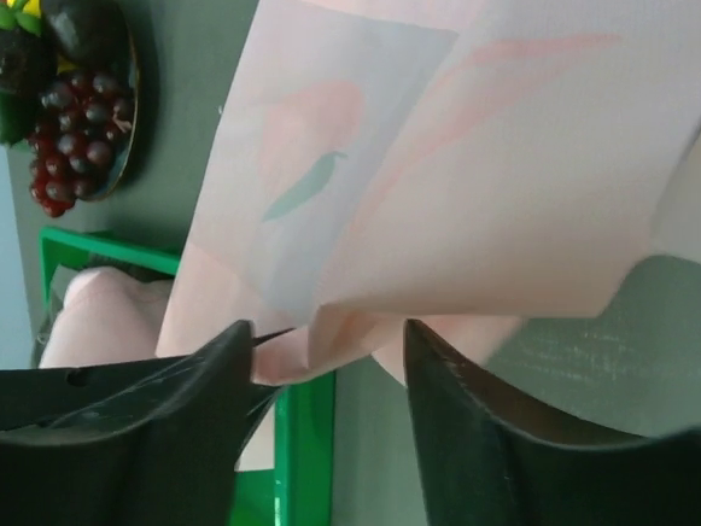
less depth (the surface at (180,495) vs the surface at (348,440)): the surface at (180,495)
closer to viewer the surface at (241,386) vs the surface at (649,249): the surface at (241,386)
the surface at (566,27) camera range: 19 cm
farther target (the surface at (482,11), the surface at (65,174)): the surface at (65,174)
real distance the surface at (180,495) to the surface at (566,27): 21 cm
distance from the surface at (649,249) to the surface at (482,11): 13 cm
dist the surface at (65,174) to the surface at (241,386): 39 cm
